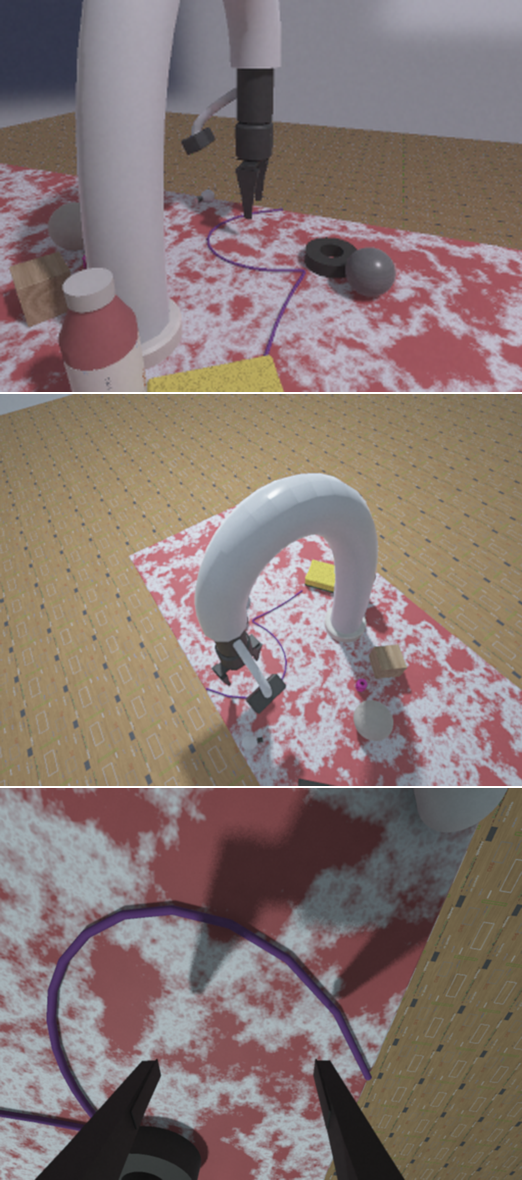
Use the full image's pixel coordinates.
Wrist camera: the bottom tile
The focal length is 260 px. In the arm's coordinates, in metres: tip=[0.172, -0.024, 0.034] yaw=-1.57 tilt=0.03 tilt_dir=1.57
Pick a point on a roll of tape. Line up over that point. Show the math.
Roll of tape: at (161, 1157)
Where the gripper would land: (243, 1022)
Error right in the image ~ -0.054 m
Error up in the image ~ -0.091 m
Image right, in the arm's axes = (cos(yaw), sin(yaw)) = (cos(-1.57), sin(-1.57)) = (0.001, -1.000)
Image up, in the arm's axes = (-sin(yaw), cos(yaw)) = (1.000, 0.001)
Move = error right * image right + error up * image up = -0.054 * (0.001, -1.000) + (-0.091) * (1.000, 0.001) = (-0.091, 0.054) m
New position = tip + move = (0.172, -0.024) + (-0.091, 0.054) = (0.081, 0.030) m
Length of the move = sqrt((-0.091)**2 + 0.054**2) = 0.106 m
Lined up to begin with (within 0.02 m)? 0.106 >= 0.02, so no
